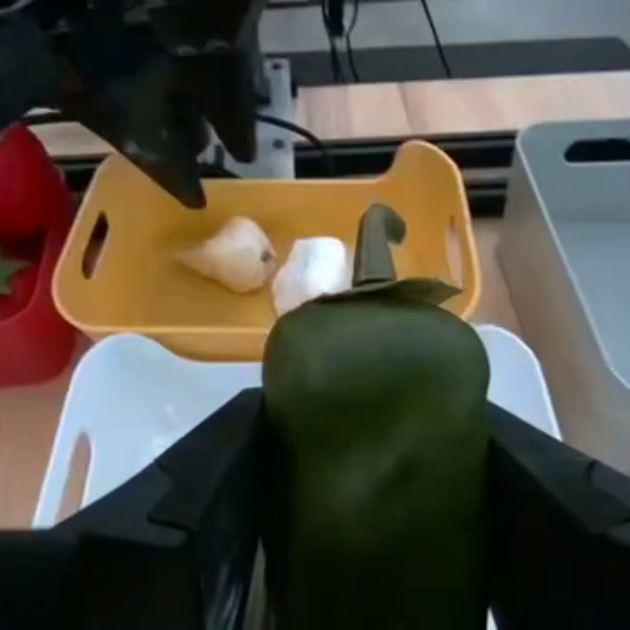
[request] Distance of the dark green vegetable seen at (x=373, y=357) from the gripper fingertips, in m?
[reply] 0.028
